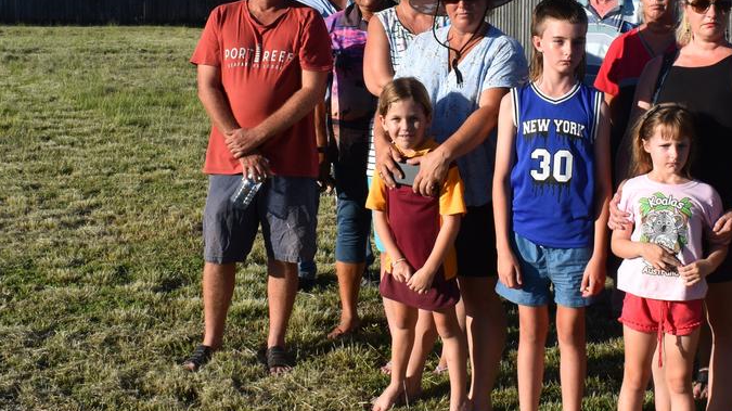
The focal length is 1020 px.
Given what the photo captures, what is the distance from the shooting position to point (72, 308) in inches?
220

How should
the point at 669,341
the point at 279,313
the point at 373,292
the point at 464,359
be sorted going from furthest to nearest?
the point at 373,292 > the point at 279,313 > the point at 464,359 > the point at 669,341

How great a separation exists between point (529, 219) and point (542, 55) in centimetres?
57

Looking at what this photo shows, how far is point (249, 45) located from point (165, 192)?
4.24 metres

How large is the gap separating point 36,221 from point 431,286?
4.48 m

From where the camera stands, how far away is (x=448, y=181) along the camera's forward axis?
12.3ft

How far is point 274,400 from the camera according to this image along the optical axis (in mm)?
4314

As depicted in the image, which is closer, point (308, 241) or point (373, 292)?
point (308, 241)

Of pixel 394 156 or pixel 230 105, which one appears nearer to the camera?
pixel 394 156

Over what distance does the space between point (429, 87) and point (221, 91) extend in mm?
1131

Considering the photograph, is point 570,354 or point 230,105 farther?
point 230,105

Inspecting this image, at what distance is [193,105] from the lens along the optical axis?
1386cm

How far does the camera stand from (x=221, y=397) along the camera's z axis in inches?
170

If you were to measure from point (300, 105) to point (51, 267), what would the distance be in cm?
258

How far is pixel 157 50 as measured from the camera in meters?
21.8

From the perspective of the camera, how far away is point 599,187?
3.47 m

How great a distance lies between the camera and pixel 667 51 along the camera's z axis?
3825 mm

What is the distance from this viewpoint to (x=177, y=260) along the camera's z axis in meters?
6.55

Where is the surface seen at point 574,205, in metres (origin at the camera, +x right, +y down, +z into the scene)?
(0.71, 0.00, 3.47)

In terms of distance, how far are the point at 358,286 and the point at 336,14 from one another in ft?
4.60

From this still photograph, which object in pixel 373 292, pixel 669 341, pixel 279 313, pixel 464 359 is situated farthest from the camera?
pixel 373 292

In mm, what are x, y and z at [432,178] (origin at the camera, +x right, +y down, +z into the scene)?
(241, -98, 3713)

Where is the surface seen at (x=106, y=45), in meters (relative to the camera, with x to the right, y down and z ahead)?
(-5.53, -3.46, 22.47)
